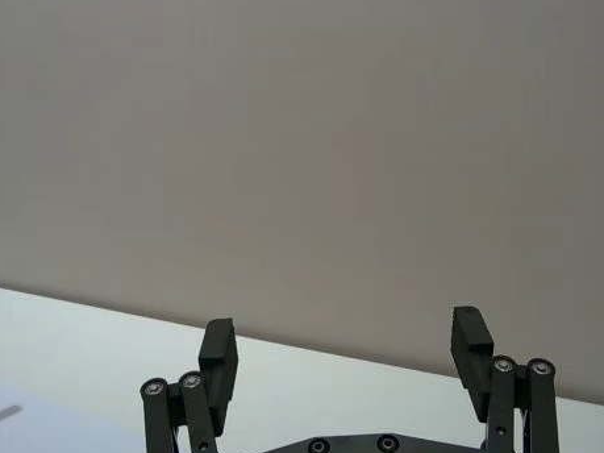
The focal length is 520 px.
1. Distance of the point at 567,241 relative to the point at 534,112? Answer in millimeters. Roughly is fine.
100 millimeters
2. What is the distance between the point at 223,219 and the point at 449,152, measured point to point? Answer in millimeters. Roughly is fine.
201 millimeters
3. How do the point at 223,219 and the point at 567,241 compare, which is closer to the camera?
the point at 567,241
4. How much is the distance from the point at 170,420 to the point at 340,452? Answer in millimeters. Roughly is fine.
53 millimeters
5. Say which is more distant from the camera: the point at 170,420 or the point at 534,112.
the point at 534,112
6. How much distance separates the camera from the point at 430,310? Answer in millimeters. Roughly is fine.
430 millimeters
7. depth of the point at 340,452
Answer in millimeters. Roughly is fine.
101 millimeters
